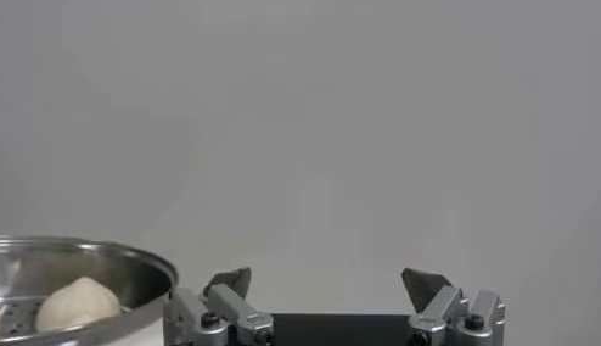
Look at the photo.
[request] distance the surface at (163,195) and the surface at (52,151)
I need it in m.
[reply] 0.281
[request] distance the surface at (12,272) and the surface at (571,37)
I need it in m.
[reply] 0.721
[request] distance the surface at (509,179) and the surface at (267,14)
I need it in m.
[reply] 0.430
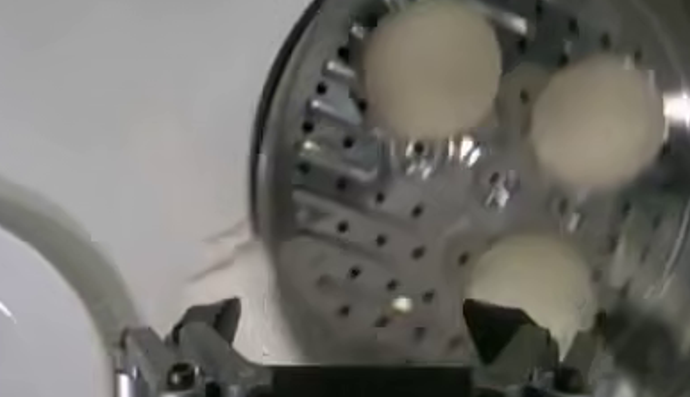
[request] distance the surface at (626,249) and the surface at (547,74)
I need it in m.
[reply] 0.124
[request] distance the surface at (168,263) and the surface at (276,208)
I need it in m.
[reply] 0.176
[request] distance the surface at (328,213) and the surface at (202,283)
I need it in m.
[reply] 0.181
